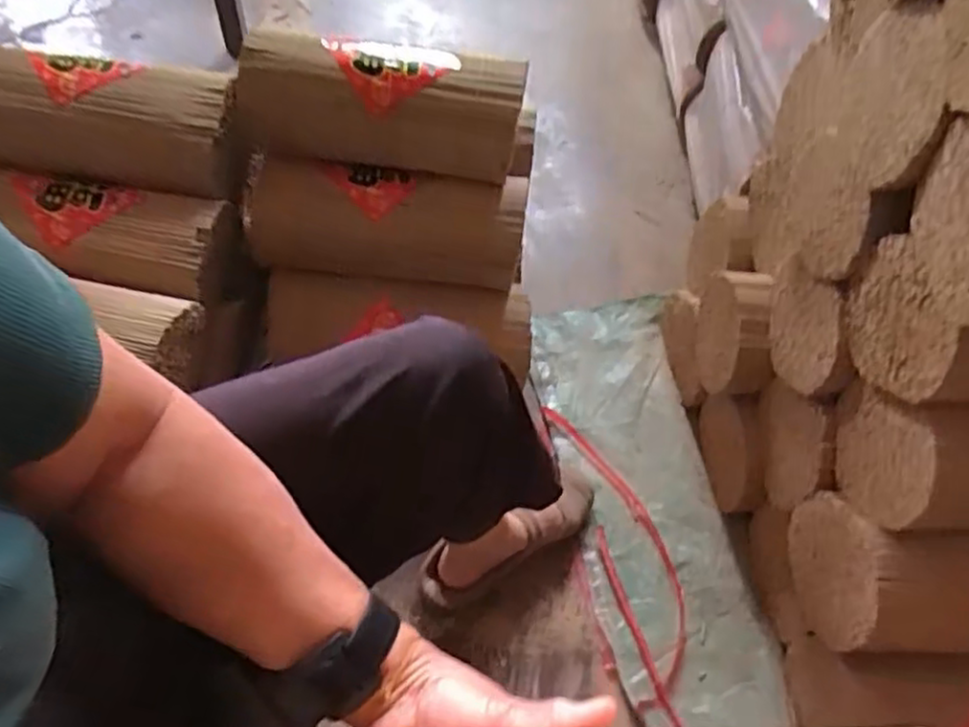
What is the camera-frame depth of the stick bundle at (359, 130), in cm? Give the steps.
Opposite edges: (236, 87), (518, 123)
True span parallel to the image plane ≈ 32.1 cm
Apparent span = √((518 - 236)² + (123 - 87)²) = 284 px
Focal length ≈ 720 px
Depth = focal length × true span / apparent span = 720 × 32.1 / 284 = 81.4 cm
